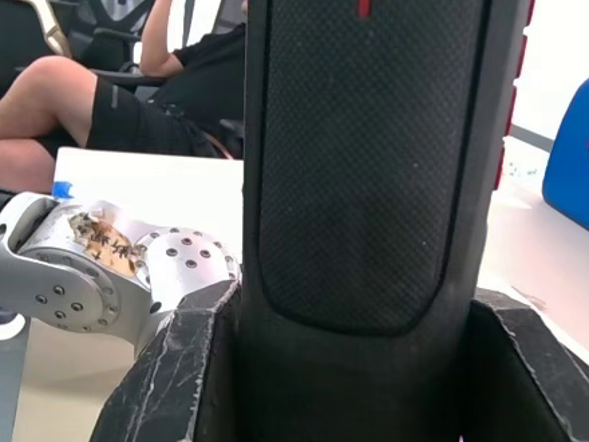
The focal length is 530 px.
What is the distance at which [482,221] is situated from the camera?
6.7cm

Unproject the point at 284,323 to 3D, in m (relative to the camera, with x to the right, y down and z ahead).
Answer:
(-0.001, 0.014, 0.069)

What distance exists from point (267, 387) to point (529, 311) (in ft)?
0.126

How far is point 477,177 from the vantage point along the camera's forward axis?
0.207 ft

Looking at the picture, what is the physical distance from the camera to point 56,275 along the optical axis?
24.0 centimetres

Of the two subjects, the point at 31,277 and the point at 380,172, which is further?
the point at 31,277

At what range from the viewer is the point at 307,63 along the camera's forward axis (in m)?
0.061

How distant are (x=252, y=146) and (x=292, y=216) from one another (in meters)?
0.010

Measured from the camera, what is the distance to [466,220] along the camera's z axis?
0.212ft

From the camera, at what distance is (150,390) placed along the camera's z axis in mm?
62

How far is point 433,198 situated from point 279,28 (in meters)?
0.027

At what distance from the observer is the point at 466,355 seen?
0.076 metres

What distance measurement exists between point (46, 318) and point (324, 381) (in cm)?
22.3

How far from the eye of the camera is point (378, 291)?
0.065 m

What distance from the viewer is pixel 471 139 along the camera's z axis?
6.2 cm

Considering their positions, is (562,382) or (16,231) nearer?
(562,382)

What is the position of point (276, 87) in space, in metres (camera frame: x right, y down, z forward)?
(-0.002, -0.016, 0.063)

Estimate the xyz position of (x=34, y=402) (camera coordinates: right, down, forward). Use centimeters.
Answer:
(-13.5, 9.4, 27.0)

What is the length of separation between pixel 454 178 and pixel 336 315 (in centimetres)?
2.2

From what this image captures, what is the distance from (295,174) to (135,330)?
0.698 ft

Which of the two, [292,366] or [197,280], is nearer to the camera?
[292,366]
